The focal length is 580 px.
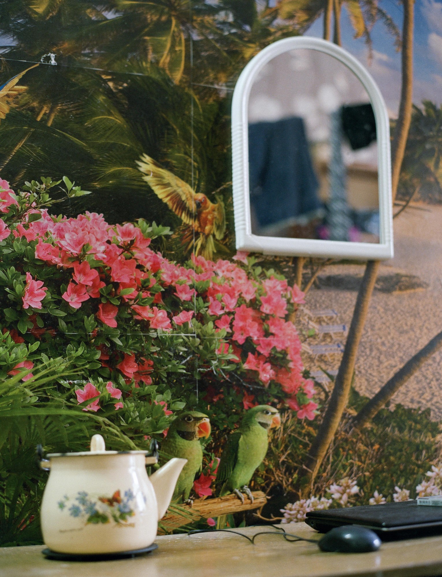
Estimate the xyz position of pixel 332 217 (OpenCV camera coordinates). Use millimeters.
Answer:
(252, -159, 1302)

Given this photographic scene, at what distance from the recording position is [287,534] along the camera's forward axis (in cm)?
96

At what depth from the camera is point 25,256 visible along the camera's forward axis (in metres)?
1.06

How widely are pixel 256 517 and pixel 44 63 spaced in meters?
0.99

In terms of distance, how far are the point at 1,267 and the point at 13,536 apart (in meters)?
0.47

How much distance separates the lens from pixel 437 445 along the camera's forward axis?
1359 millimetres

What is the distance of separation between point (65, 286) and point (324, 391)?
60 cm

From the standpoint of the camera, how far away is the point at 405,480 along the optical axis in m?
1.31

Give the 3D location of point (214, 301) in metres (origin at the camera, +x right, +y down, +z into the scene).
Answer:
(-0.01, 0.03, 1.19)

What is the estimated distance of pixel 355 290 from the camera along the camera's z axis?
1.33 m

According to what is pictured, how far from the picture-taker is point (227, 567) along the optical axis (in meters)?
0.72

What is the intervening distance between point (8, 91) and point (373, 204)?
82 cm

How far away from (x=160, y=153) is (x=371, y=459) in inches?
32.1

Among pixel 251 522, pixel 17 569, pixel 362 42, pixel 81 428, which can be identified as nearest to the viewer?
pixel 17 569

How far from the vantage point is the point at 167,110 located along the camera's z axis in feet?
3.97

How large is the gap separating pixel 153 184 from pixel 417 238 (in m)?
0.67

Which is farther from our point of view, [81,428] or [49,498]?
[81,428]

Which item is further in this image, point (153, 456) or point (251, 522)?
point (251, 522)

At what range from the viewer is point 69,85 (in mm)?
1133

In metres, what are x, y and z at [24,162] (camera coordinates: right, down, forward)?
(-0.37, -0.24, 1.09)

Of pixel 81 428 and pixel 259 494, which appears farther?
pixel 259 494

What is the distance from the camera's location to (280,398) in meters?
1.23

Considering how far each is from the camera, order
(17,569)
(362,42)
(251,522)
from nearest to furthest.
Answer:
(17,569) < (251,522) < (362,42)
